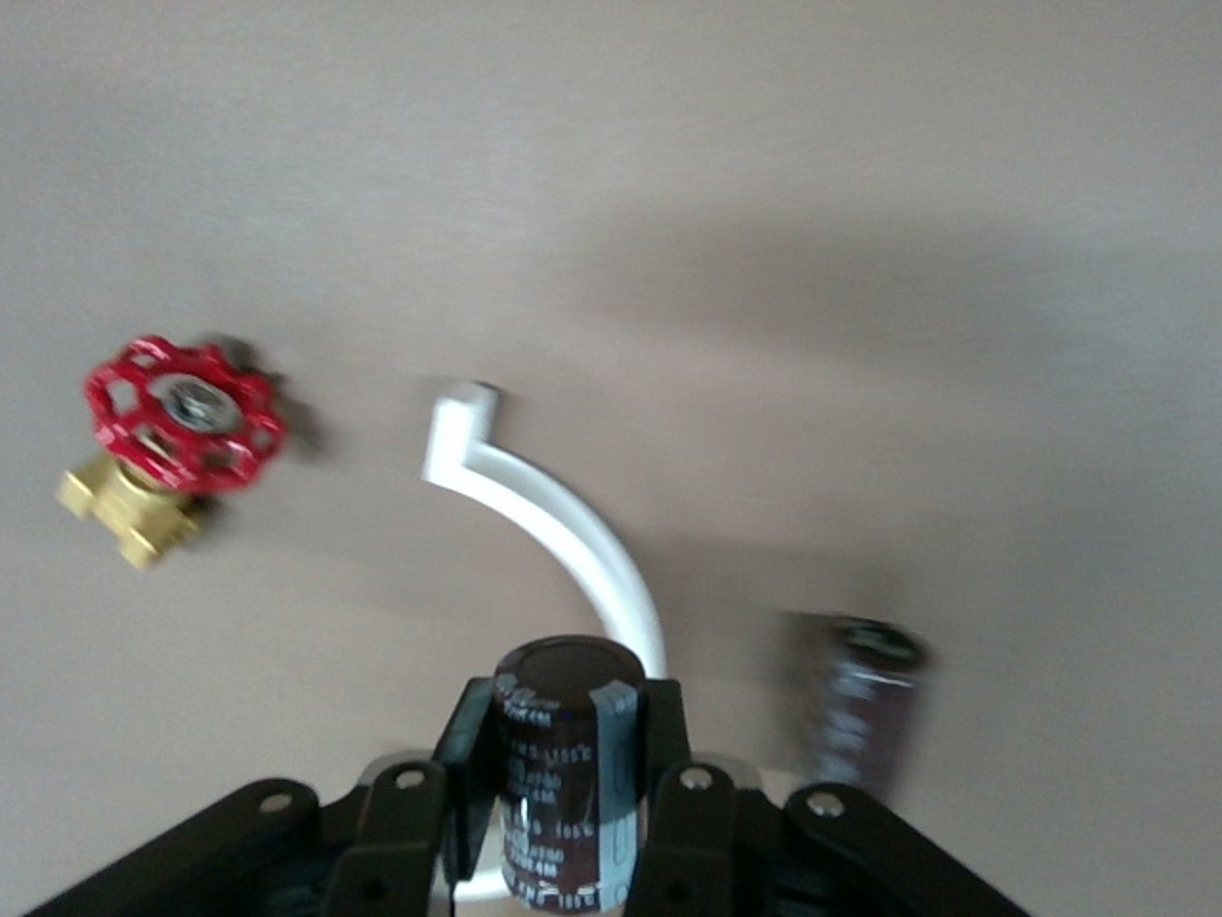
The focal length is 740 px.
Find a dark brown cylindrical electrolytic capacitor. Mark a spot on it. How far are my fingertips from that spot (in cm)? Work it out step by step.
Where the fingertips would meet: pixel (570, 746), depth ≈ 16.4 cm
Dark brown cylindrical electrolytic capacitor: pixel (867, 686), depth ≈ 21.7 cm
Forward = object depth - fingertip depth = 21.7 - 16.4 = 5.3 cm
Right of the fingertips ≈ 8.4 cm
Down from the fingertips ≈ 0.2 cm
Total distance = √(forward² + right² + down²) = √(5.3² + 8.4² + 0.2²) = 9.9 cm
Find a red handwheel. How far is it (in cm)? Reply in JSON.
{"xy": [193, 421], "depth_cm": 20.4}
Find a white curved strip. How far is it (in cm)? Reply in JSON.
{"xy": [464, 463], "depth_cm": 21.2}
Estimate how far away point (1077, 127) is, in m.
0.191
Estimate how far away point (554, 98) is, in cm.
20.2
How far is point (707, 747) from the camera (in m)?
0.257
